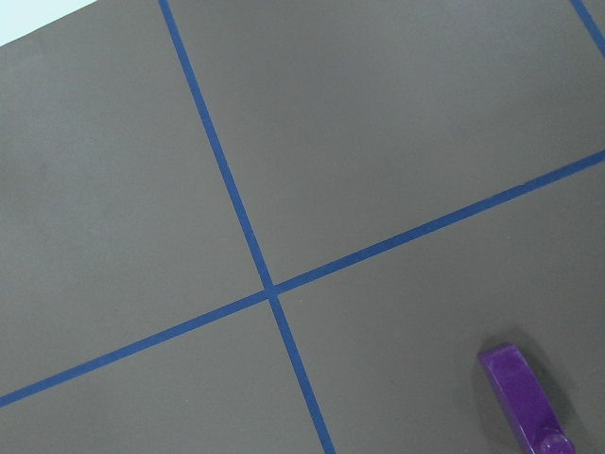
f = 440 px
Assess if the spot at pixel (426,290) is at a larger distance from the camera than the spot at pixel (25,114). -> No
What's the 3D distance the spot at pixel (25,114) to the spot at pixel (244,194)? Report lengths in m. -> Approximately 0.284 metres
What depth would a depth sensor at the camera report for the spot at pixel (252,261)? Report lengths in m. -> Approximately 0.450 metres
